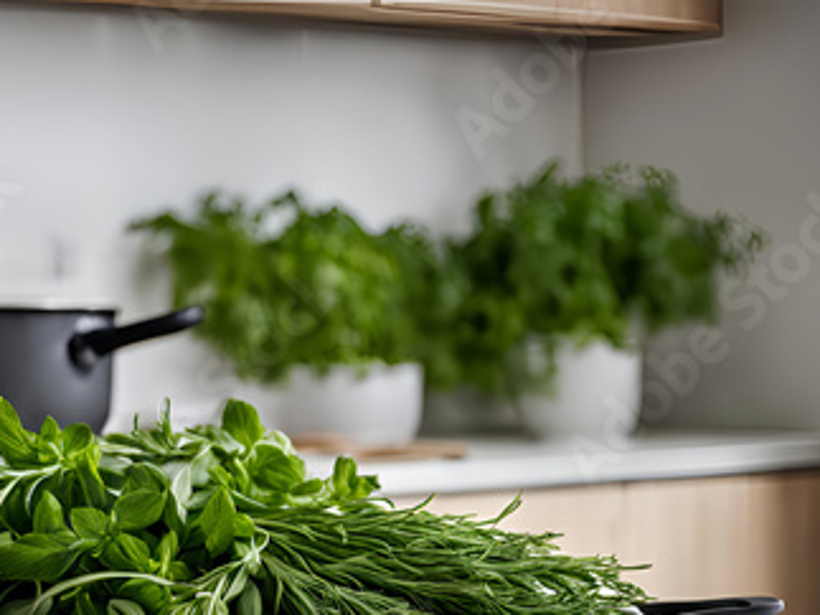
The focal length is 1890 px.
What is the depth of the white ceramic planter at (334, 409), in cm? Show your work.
Endpoints: (266, 406), (423, 401)
Real size ≈ 24.4 cm
Size in the image = √((423 − 266)² + (406 − 401)²) = 157 px
Distance from the camera = focal length × real size ÷ size in the image = 1890 × 24.4 ÷ 157 = 293.7 cm
